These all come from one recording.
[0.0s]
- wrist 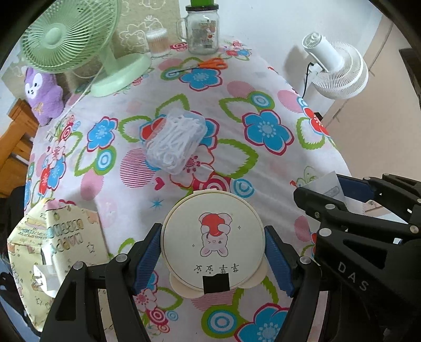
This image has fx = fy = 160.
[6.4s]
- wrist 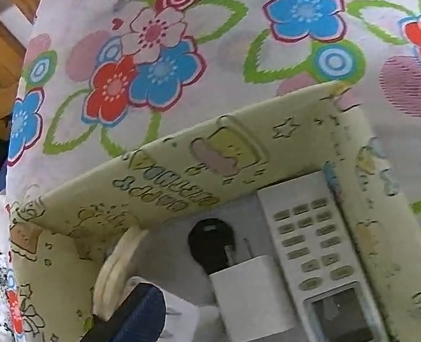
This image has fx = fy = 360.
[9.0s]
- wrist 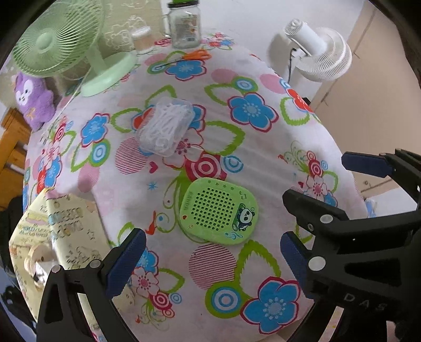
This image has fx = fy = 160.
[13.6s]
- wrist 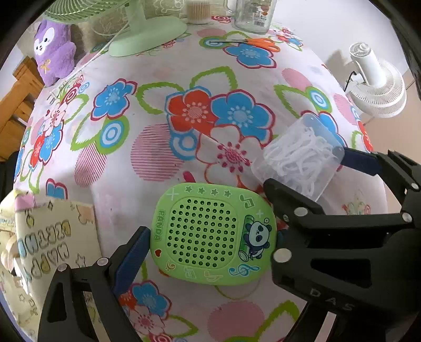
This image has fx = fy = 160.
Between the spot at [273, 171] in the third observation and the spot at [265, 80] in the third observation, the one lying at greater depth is the spot at [265, 80] in the third observation.
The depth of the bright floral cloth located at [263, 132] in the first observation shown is 0.23 m.
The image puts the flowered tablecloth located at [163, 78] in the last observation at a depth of 0.17 m.
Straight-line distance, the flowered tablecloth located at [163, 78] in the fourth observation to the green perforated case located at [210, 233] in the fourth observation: 0.20 m.
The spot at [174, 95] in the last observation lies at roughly 0.17 m from the camera.
